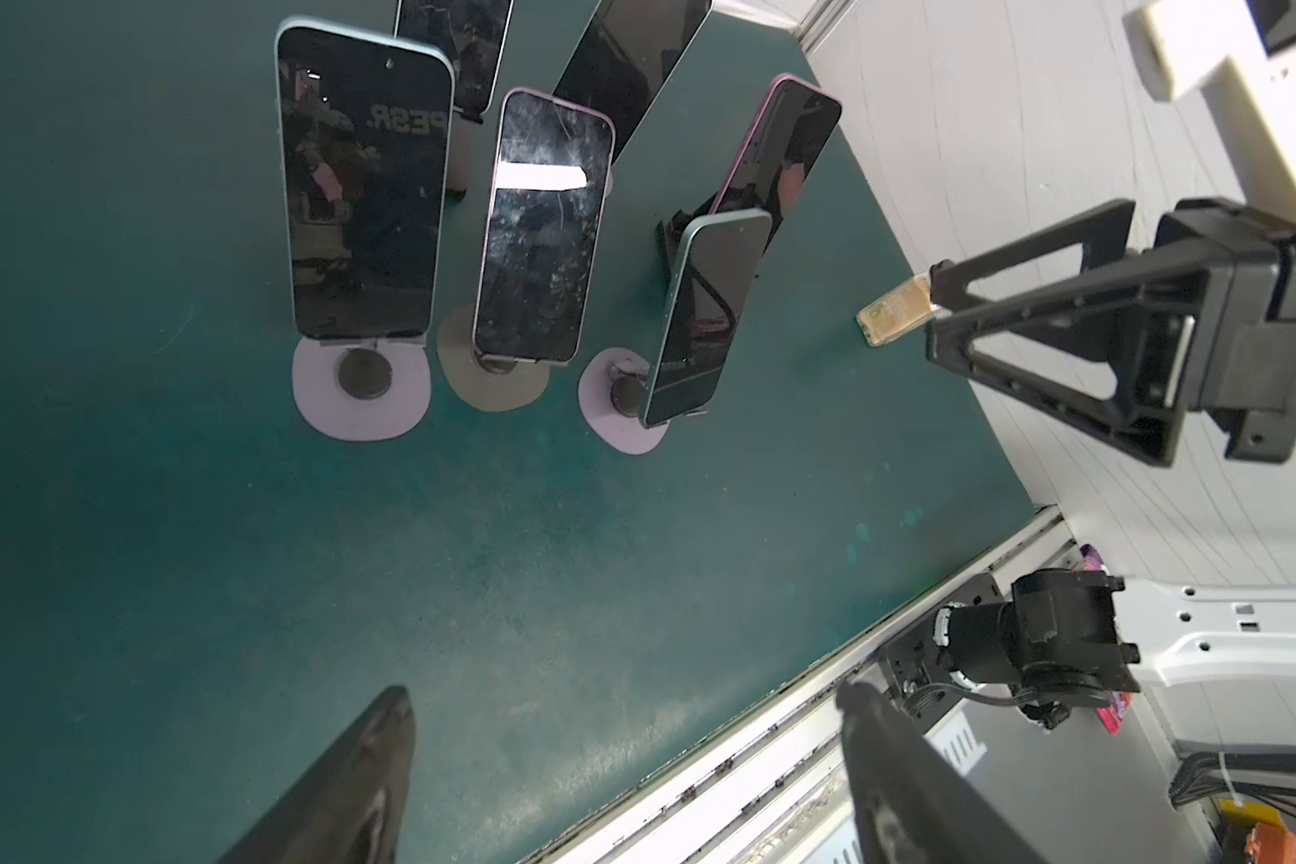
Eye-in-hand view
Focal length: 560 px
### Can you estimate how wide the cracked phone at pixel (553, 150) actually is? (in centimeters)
6.8 centimeters

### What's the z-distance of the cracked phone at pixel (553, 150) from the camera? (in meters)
0.333 meters

